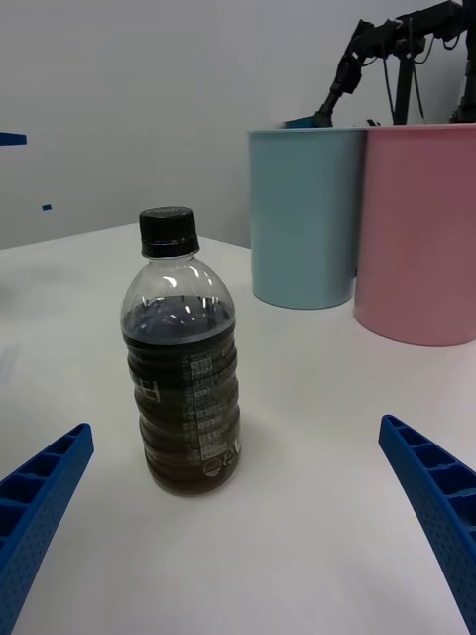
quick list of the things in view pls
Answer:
bottle of dark liquid, light blue bin, pink bin, black robot arm, blue gripper fingers, white table
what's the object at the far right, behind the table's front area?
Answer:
a pink bin
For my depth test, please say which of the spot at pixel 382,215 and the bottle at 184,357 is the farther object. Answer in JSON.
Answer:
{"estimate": "spot at pixel 382,215"}
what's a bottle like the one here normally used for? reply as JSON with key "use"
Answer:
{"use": "holding liquids"}
